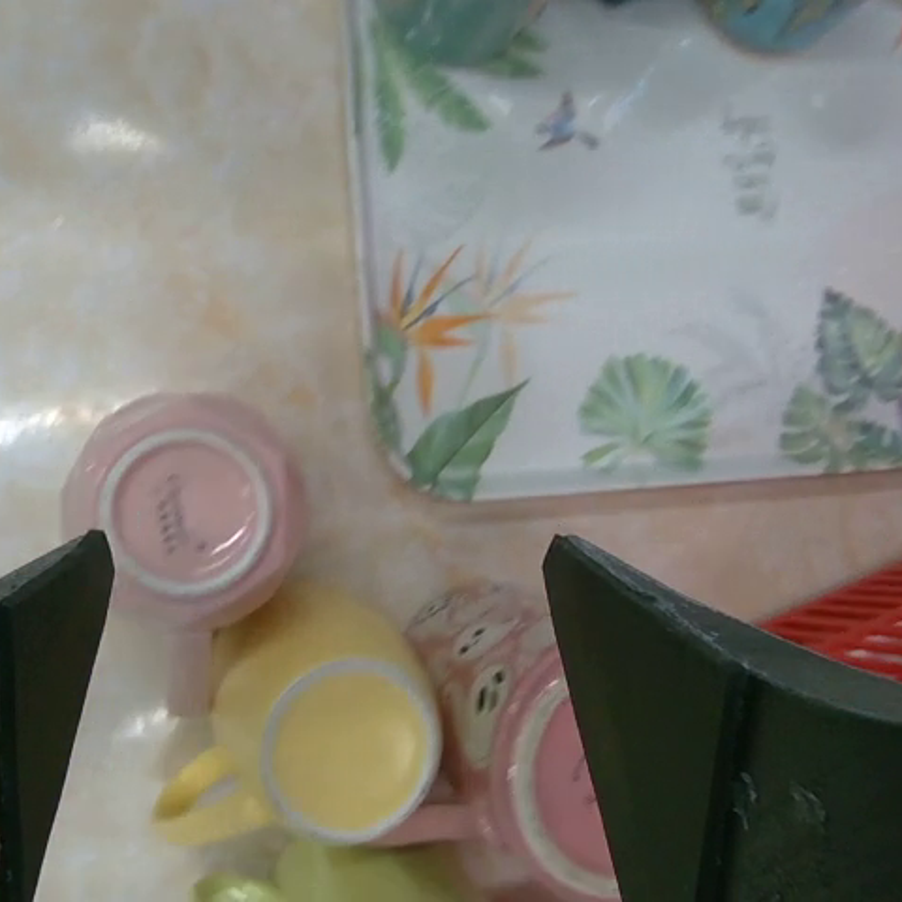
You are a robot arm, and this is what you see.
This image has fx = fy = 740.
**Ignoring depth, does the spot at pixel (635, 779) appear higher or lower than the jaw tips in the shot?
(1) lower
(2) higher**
1

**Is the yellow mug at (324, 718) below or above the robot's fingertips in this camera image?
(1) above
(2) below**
2

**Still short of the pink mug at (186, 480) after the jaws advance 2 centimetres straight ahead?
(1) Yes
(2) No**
1

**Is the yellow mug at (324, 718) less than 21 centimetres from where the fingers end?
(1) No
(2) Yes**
2

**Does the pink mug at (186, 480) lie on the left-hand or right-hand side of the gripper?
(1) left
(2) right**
1

